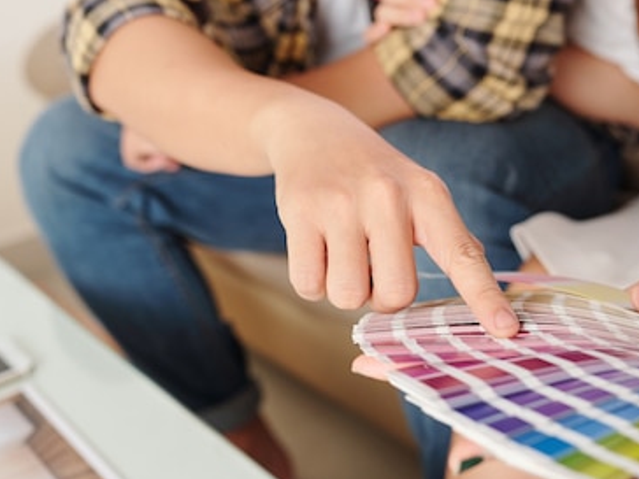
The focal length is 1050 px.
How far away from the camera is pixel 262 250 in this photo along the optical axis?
49.6 inches

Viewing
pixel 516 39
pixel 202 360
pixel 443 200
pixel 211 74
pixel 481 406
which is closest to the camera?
pixel 481 406

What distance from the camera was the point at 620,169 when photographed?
122cm

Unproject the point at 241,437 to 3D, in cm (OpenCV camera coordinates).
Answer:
(-10, 25, 132)

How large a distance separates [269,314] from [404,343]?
35.2 inches

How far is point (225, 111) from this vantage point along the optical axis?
815 millimetres

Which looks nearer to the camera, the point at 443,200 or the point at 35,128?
the point at 443,200

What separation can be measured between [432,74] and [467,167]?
13cm

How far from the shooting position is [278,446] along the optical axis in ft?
4.34

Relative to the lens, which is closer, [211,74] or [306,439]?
[211,74]

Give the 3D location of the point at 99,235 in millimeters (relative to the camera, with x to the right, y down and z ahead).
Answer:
(-267, -4, 1266)

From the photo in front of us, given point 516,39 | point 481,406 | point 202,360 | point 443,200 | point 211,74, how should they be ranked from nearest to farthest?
point 481,406, point 443,200, point 211,74, point 516,39, point 202,360

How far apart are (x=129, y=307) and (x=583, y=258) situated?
60 cm

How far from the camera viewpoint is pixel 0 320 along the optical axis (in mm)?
1100

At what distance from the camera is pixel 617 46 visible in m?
1.09

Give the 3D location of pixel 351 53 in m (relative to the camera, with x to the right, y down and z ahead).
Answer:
(0.04, -0.21, 1.17)

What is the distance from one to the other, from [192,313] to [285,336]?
0.60 ft

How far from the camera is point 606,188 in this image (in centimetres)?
112

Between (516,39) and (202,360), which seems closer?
(516,39)

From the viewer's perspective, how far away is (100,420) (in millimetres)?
894

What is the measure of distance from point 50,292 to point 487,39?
1.26 meters

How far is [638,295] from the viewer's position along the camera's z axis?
0.64m

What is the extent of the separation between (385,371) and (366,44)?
72 cm
